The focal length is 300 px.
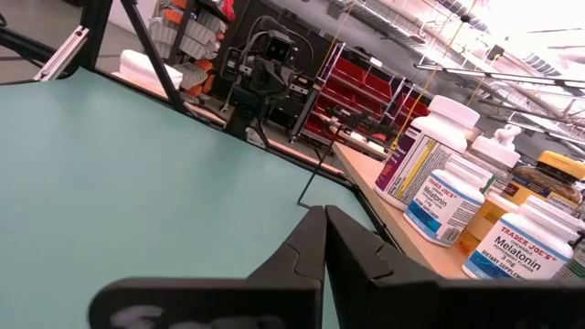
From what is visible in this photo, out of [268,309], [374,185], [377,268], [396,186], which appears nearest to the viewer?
[268,309]

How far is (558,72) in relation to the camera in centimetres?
394.6

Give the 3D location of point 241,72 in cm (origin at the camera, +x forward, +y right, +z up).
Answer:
(55.7, -9.6, 17.8)

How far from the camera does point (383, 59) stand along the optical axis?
15.393 feet

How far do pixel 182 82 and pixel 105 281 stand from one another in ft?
9.04

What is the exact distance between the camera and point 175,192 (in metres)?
0.43

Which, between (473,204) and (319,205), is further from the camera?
(319,205)

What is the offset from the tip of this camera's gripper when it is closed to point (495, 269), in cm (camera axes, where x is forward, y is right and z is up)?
(12.2, 14.9, -6.2)

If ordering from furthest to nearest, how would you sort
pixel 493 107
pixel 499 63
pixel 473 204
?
pixel 493 107, pixel 499 63, pixel 473 204

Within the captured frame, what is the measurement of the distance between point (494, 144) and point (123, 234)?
422 millimetres

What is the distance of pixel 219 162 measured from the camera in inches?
23.26

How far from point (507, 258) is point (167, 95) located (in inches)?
26.97

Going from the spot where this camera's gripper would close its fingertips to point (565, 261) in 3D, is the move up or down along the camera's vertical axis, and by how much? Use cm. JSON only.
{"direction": "down", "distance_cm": 4.8}

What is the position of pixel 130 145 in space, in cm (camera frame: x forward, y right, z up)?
(48.2, -26.6, 3.5)

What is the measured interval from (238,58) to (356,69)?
424.5 cm

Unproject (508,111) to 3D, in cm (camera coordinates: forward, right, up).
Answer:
(463.0, 339.9, 87.0)

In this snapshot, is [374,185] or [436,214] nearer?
[436,214]

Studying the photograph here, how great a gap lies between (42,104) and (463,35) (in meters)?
5.22

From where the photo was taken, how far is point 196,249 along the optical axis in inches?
13.59

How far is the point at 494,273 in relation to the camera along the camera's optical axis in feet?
0.76

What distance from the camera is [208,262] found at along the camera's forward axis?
0.34m

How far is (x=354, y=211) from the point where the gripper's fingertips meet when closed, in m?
0.61

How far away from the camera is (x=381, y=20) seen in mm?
4505

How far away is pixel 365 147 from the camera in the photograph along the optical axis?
2.57m

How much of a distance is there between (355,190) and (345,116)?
6.380ft

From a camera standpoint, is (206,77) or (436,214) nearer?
(436,214)

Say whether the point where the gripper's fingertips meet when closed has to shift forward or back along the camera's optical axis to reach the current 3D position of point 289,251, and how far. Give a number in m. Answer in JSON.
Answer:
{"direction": "back", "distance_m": 0.040}
